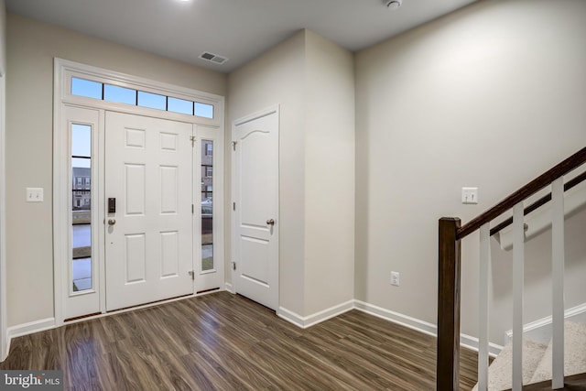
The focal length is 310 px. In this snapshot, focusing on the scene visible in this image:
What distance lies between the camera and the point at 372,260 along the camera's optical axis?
304 centimetres

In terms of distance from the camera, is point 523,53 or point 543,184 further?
point 523,53

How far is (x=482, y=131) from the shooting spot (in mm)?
2322

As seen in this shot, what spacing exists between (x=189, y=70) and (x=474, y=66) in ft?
9.38

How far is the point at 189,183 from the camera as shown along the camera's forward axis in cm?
351

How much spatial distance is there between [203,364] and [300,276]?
106 cm

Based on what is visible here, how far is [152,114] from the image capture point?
3.25 meters

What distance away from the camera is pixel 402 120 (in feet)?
9.20

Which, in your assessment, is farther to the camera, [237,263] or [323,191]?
[237,263]

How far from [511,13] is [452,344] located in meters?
2.29

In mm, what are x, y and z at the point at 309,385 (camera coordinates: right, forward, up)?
(107, 1938, -1200)

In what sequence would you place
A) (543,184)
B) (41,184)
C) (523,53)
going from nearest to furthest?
(543,184) → (523,53) → (41,184)

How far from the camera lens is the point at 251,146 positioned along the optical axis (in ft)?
11.1

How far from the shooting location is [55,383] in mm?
1936

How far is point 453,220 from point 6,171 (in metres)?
3.27

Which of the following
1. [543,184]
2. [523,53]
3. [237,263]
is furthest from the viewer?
[237,263]

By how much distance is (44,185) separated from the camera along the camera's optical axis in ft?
8.70

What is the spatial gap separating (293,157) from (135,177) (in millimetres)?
1661

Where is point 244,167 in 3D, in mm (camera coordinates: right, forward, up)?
(-550, 3502, 325)

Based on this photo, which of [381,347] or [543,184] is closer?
[543,184]

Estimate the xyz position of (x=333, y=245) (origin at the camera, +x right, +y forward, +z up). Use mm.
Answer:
(401, 3010, -495)

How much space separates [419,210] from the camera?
8.79 feet

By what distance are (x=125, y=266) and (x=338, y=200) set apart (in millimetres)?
2256
